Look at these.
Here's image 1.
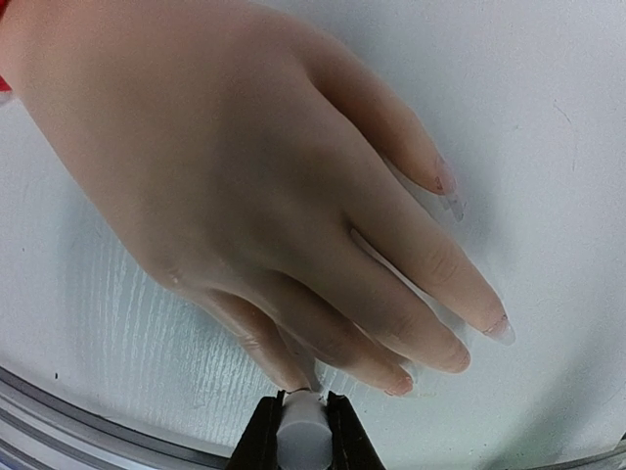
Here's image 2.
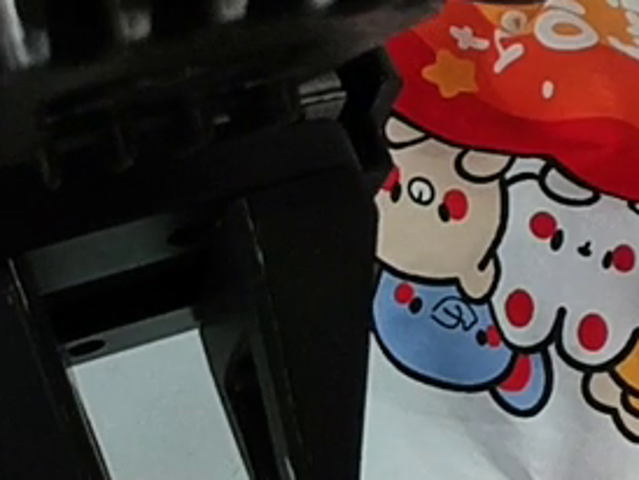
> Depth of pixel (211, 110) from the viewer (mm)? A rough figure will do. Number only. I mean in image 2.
120
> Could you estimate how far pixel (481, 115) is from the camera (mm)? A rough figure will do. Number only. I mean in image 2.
341
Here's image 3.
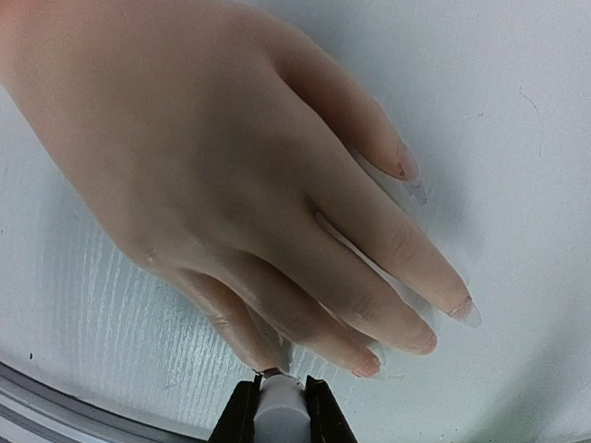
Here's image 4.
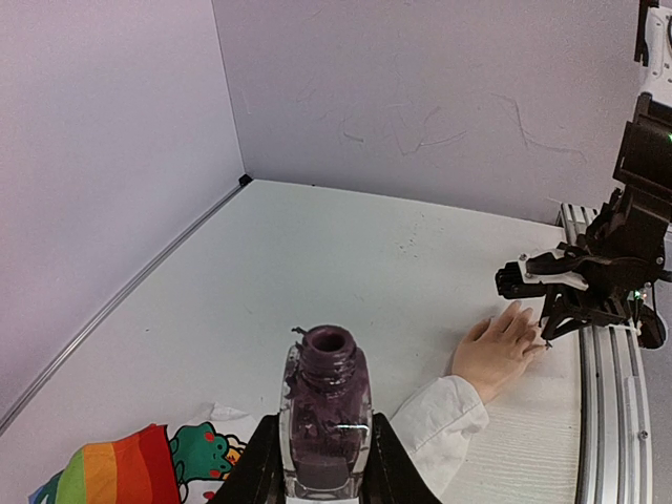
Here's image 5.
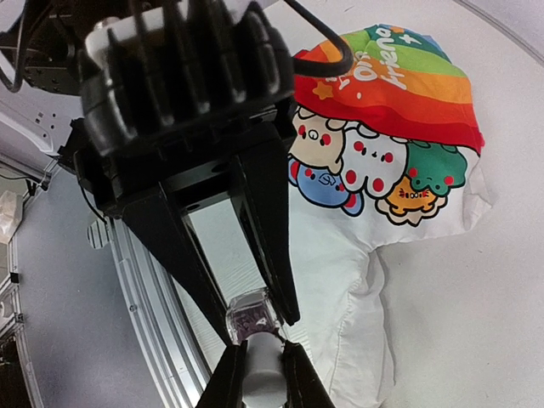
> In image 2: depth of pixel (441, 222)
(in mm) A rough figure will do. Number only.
320
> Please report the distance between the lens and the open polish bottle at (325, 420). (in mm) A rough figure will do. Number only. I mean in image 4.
73
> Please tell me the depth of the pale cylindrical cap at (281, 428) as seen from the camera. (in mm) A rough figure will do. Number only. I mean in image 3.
72
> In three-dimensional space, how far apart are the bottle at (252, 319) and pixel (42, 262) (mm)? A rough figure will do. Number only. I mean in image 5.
700
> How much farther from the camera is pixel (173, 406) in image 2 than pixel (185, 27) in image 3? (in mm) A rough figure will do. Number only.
323
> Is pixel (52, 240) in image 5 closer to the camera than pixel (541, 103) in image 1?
Nope
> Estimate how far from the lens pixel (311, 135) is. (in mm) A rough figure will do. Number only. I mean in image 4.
765
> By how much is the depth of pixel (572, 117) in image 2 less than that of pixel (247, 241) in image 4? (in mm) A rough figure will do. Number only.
337
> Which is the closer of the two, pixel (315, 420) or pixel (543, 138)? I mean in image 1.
pixel (315, 420)
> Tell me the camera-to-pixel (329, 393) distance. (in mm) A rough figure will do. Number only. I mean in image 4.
76
